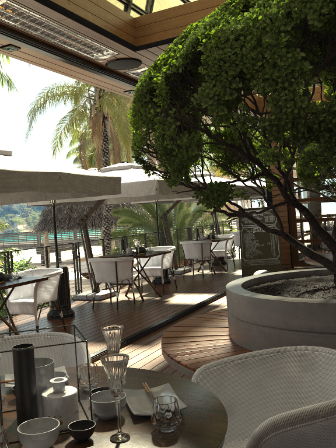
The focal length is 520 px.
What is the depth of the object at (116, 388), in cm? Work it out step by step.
Edge pixels: (114, 353), (116, 443)
True span: about 25.0 cm
Span in the image = sqrt((116 - 114)^2 + (443 - 353)^2) = 90 px
Depth = focal length * true span / span in the image = 520 * 25.0 / 90 = 144.4 cm
